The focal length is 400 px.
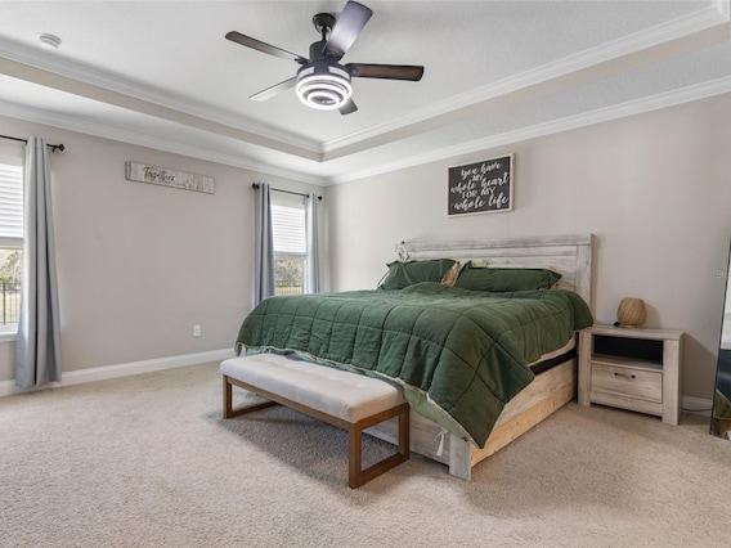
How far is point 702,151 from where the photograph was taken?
2973 mm

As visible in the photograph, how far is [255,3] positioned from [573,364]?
335 cm

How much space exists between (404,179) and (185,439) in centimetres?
363

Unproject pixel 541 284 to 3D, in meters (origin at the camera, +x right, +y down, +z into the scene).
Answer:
(1.45, 0.09, 3.36)

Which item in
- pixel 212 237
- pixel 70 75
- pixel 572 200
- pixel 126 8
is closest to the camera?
pixel 126 8

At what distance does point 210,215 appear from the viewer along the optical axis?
14.4 ft

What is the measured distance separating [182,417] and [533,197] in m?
3.50

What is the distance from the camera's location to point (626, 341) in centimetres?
328

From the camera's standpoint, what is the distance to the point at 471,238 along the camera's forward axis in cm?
425

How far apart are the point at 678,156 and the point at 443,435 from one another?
2.77 m

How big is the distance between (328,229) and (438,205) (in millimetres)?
1800

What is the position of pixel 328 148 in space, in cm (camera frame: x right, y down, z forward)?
(-45, -150, 476)

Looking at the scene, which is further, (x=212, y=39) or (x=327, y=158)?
(x=327, y=158)

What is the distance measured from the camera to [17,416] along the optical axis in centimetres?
267

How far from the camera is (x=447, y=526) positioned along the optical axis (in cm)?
159

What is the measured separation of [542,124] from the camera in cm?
366

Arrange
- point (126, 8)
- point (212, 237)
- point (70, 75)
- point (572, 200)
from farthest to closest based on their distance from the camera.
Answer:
point (212, 237), point (572, 200), point (70, 75), point (126, 8)

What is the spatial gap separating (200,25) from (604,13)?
244 centimetres

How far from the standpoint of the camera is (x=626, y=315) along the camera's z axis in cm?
311

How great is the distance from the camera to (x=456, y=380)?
1.88 m

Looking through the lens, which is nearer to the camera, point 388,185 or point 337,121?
point 337,121

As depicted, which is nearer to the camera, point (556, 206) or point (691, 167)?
point (691, 167)

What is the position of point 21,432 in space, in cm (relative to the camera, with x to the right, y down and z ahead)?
(-214, 99, 239)
